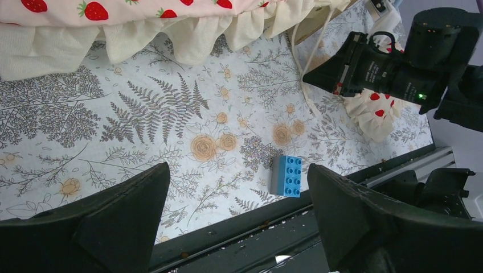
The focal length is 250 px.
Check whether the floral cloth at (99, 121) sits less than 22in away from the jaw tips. yes
